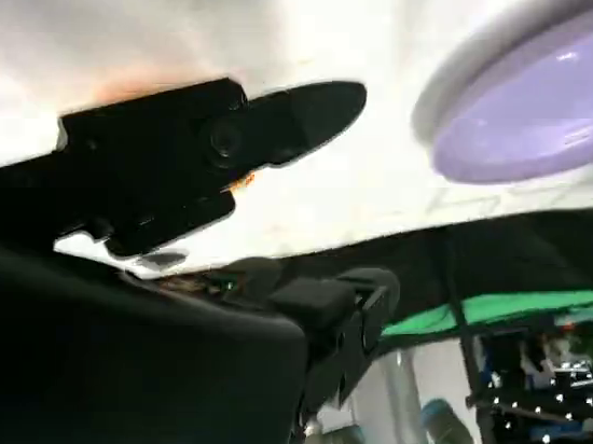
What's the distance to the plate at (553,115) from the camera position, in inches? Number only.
11.8
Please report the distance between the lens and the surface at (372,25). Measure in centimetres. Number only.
20.1
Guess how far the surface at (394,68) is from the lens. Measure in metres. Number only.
0.234
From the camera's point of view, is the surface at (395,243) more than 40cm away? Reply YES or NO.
YES
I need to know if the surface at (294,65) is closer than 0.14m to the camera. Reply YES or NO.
NO
